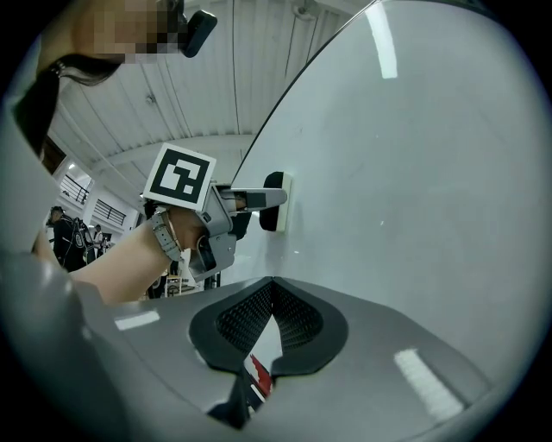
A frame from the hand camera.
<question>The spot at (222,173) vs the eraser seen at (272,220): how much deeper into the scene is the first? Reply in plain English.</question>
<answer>About 1.925m further away.</answer>
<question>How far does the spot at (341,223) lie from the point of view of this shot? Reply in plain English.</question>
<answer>Around 0.130m.</answer>
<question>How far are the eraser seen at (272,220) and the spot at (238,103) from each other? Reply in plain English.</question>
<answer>Just about 1.559m.</answer>
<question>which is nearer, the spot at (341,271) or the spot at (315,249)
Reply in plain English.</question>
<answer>The spot at (341,271) sits closer.</answer>
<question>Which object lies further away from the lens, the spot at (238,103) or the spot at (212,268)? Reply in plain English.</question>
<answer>Farther: the spot at (238,103)</answer>
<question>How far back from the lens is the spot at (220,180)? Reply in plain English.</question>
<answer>Approximately 2.309m.</answer>
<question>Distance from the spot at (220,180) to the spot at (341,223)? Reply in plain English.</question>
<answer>My estimate is 2.556m.</answer>
